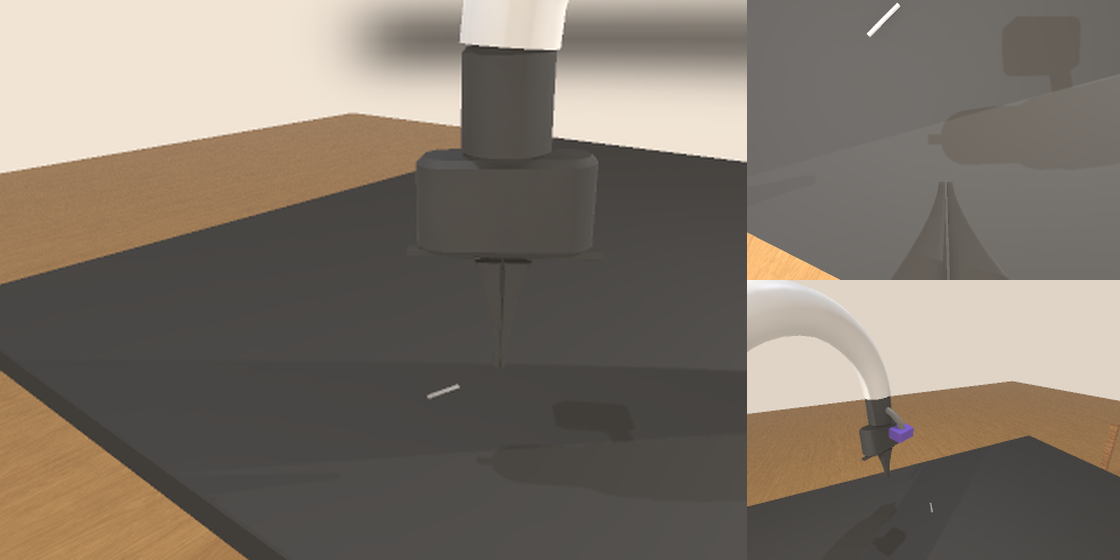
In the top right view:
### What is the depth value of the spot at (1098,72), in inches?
8.0in

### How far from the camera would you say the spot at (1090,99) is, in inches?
8.2in

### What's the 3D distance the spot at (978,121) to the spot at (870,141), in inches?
3.7in

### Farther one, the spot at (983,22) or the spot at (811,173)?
the spot at (811,173)

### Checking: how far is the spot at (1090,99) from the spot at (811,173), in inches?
9.9in

